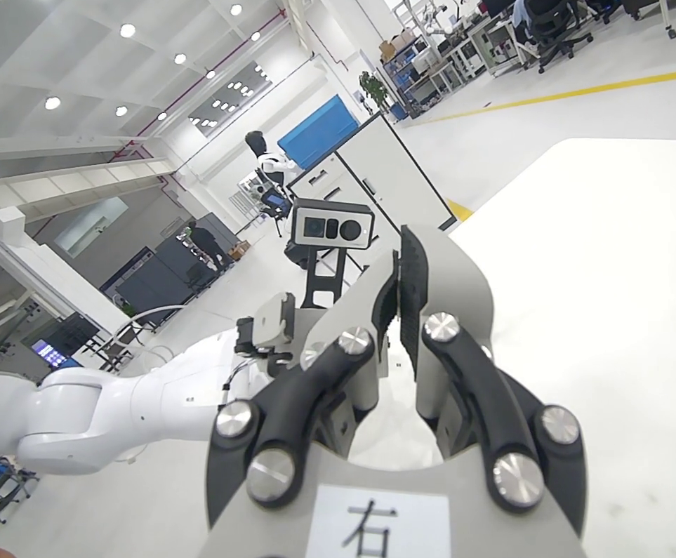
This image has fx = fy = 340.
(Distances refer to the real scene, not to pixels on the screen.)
Straight-line distance, the spot at pixel column 652, row 372 to the spot at pixel column 539, row 276? Answer in a sentence. From the spot at pixel column 652, row 372 to the spot at pixel column 539, row 276 it is 0.145 m.
Estimate how far from the lens the spot at pixel column 652, row 372 is. Answer in a sentence. The camera's distance to the spot at pixel column 652, row 372 comes out to 0.204 m.
Estimate, in the real 3D scene, the distance from the spot at pixel column 263, row 334 to the spot at pixel column 494, row 557. Answer in a sentence. The spot at pixel column 263, row 334 and the spot at pixel column 494, row 557 are 0.203 m apart.
Depth reading at the spot at pixel column 509, row 403? Answer in a sentence. From the look of it, the spot at pixel column 509, row 403 is 0.066 m from the camera.
What's the distance to the spot at pixel column 306, row 227 from the camera position? Answer in a sentence. The camera is separated from the spot at pixel column 306, row 227 by 0.266 m.
Depth of the spot at pixel column 627, row 470 from the viewer? Answer in a sentence. From the look of it, the spot at pixel column 627, row 470 is 0.185 m from the camera.
Check which of the spot at pixel column 263, row 334 and the spot at pixel column 494, row 557 is farther from the camera. Answer in a sentence. Of the two, the spot at pixel column 263, row 334 and the spot at pixel column 494, row 557, the farther is the spot at pixel column 263, row 334.
